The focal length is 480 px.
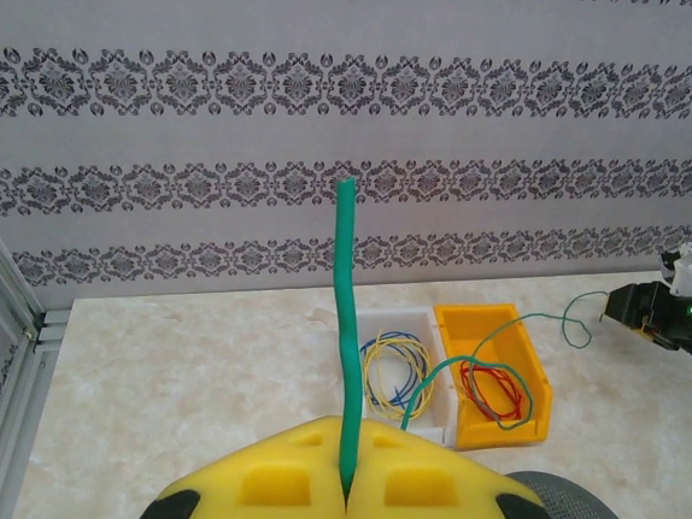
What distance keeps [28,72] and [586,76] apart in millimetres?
604

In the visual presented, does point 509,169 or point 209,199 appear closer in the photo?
point 209,199

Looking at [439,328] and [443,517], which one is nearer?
[443,517]

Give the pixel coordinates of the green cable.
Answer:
(346, 325)

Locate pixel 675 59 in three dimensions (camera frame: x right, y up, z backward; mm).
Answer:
(391, 237, -562)

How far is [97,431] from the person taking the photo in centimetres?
57.2

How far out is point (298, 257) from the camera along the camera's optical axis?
70.9 centimetres

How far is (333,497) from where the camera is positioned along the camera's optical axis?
2.50 inches

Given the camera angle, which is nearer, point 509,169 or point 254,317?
point 509,169

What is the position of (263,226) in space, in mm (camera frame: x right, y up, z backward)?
(-114, 45, -656)

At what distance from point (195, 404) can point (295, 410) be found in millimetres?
130

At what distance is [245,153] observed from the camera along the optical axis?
0.566m

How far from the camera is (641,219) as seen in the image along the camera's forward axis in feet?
2.523

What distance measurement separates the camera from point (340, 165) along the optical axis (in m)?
0.601

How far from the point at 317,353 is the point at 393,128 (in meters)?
0.326

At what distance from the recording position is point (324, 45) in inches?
19.20

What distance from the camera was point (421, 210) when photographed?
0.679m

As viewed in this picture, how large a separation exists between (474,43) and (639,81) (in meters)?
0.229
